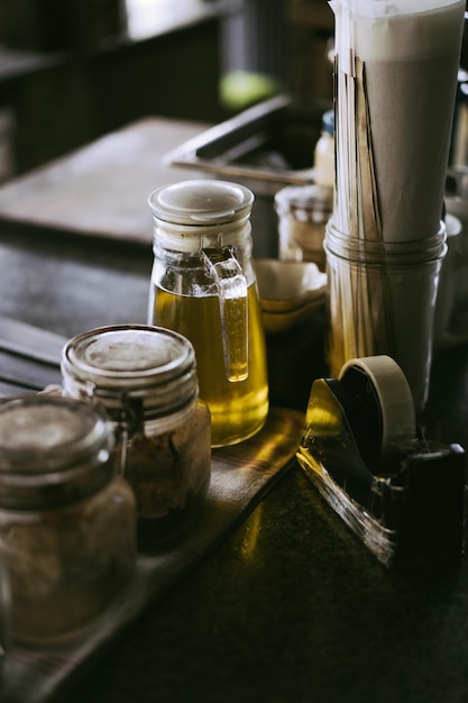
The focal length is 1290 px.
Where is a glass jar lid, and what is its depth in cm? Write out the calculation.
Location: (131, 367)
Edges: (62, 359), (195, 374)
Apparent span = sqrt((195 - 62)^2 + (374 - 359)^2) = 134 px
True span ≈ 8.1 cm
Distance from the camera = focal length * true span / apparent span = 1290 * 8.1 / 134 = 78.0 cm
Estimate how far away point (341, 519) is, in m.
0.857
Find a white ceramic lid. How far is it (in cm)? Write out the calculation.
Location: (201, 202)
Edges: (149, 203), (253, 200)
Apparent span = sqrt((253 - 149)^2 + (203 - 200)^2) = 104 px
True span ≈ 6.8 cm
Distance from the camera = focal length * true span / apparent span = 1290 * 6.8 / 104 = 84.3 cm
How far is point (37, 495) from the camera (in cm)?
69.0
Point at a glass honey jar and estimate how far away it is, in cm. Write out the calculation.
Location: (213, 298)
Edges: (189, 181), (242, 439)
Apparent span = sqrt((242 - 189)^2 + (439 - 181)^2) = 263 px
True span ≈ 17.7 cm
Distance from the camera = focal length * true span / apparent span = 1290 * 17.7 / 263 = 86.8 cm
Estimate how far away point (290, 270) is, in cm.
104.6
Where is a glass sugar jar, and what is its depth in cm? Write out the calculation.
Location: (147, 419)
Edges: (116, 327), (185, 527)
Apparent span = sqrt((185 - 116)^2 + (527 - 327)^2) = 212 px
True span ≈ 12.8 cm
Distance from the camera = focal length * true span / apparent span = 1290 * 12.8 / 212 = 77.9 cm
